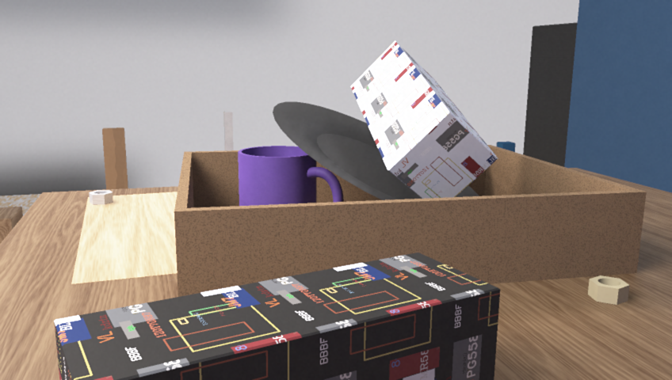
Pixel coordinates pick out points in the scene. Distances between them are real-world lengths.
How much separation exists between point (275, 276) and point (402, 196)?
165mm

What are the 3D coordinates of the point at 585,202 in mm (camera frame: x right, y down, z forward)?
(213, 11, 524)

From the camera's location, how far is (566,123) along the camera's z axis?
2.51 metres

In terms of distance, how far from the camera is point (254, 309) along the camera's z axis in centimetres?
28.9

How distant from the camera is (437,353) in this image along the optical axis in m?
0.30

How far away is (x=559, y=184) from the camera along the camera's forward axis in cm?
64.9

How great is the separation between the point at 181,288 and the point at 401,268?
19.6cm

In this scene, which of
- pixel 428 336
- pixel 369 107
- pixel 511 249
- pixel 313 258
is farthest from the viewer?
pixel 369 107

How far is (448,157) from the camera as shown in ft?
1.78

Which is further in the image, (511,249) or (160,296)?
(511,249)

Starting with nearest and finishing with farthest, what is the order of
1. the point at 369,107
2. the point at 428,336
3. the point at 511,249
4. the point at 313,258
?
the point at 428,336, the point at 313,258, the point at 511,249, the point at 369,107

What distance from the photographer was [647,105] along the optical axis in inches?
73.15

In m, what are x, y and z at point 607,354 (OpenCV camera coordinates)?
(0.177, 0.107, 0.398)

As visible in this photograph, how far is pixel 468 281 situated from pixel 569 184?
353 millimetres

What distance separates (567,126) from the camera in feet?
8.22

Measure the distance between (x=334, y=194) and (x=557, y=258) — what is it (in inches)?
8.06

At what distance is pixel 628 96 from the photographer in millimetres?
1931

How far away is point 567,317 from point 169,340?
1.029 feet

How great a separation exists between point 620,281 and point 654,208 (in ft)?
1.18

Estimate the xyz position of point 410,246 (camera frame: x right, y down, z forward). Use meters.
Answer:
(0.060, 0.046, 0.498)

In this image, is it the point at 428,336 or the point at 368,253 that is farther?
the point at 368,253

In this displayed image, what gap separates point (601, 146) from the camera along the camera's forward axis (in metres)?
2.06

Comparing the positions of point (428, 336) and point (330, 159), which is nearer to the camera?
point (428, 336)
